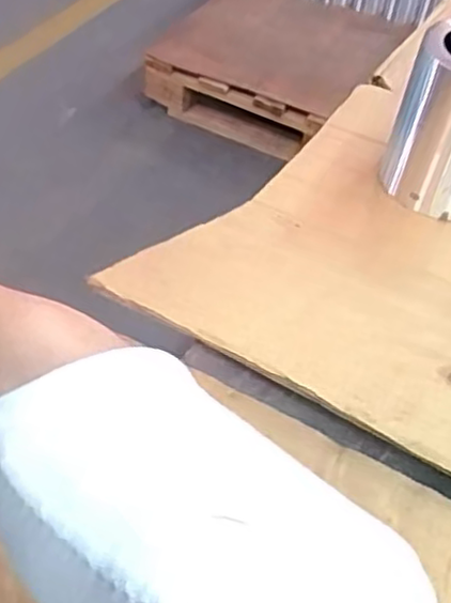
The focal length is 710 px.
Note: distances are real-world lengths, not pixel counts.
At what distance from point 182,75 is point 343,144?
1333 millimetres

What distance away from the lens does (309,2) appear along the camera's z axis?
220.2 cm

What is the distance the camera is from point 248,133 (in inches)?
73.17

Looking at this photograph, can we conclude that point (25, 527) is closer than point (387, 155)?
Yes

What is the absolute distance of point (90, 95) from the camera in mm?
2066

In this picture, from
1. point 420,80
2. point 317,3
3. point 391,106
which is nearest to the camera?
point 420,80

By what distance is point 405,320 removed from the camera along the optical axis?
400 mm

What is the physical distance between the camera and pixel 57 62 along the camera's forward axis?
6.954 feet

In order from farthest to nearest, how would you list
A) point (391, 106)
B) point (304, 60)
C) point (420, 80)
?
1. point (304, 60)
2. point (391, 106)
3. point (420, 80)

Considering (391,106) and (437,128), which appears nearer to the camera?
(437,128)

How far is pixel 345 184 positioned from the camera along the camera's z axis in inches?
21.65

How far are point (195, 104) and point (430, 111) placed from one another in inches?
58.33

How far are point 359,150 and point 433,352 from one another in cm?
25.7

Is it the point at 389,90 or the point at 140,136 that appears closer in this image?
the point at 389,90

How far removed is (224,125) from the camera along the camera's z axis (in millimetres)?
1882

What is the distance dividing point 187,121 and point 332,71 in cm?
40.2

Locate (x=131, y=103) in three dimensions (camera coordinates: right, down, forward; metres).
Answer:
(-0.265, -0.563, 1.995)

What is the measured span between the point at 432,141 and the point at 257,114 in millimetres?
1346

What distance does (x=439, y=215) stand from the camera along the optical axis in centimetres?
52.2

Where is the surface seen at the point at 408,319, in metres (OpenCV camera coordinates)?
(0.101, 0.009, 0.400)

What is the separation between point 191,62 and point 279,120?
0.274m

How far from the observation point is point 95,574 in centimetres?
11.4

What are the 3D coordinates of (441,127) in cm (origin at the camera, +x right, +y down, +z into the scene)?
(14.5, -11.7, 48.4)
